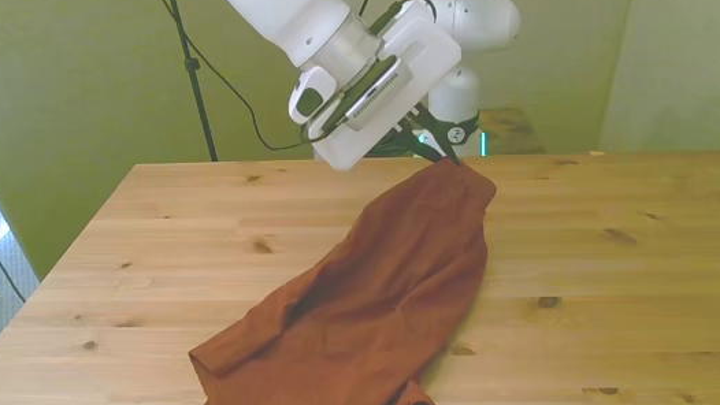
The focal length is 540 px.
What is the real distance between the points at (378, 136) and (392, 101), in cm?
4.3
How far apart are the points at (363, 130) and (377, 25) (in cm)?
11.6
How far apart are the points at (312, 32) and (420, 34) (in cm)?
11.8
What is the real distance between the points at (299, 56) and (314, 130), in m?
0.084
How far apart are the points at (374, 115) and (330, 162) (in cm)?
7.4
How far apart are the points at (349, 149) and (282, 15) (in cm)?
16.8
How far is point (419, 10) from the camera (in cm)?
58.4
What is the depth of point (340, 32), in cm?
54.9
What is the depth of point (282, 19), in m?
0.533
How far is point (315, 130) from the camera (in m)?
0.605
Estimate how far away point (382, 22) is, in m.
0.583
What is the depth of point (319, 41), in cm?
54.7
